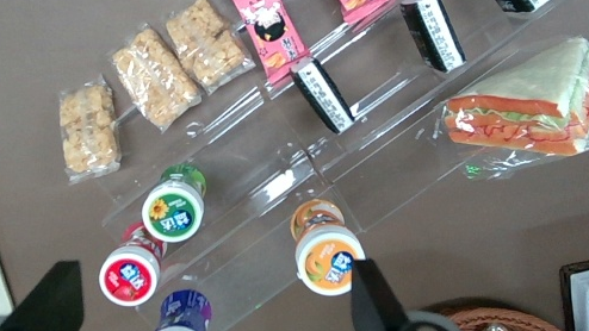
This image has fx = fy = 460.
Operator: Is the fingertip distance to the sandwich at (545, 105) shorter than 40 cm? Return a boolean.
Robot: true
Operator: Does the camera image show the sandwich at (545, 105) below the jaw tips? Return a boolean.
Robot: false
